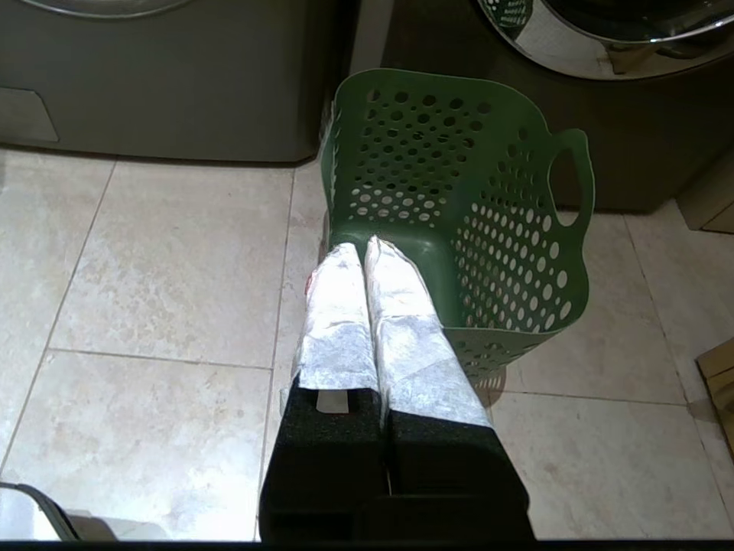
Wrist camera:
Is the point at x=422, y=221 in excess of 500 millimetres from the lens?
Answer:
Yes
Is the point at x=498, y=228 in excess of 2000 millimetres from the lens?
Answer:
No
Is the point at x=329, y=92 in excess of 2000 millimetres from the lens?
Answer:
No
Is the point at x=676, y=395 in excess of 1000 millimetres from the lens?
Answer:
No
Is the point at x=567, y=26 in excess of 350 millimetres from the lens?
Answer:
Yes
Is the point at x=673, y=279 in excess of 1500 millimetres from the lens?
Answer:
No
